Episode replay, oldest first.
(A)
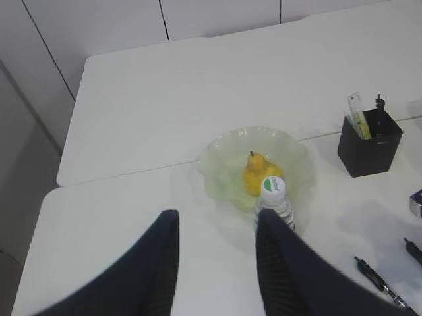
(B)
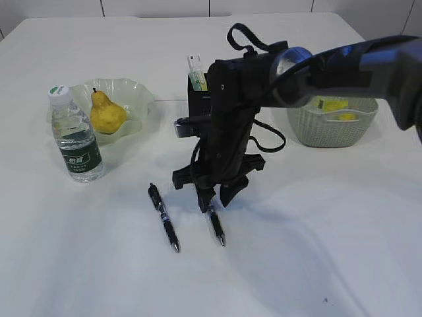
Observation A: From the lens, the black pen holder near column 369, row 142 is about 564mm away.
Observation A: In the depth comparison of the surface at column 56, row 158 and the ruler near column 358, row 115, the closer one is the ruler near column 358, row 115.
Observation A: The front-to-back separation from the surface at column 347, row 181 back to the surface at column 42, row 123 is 682mm.
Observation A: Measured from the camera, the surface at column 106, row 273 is 77mm away.
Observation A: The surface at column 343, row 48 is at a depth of 975mm.
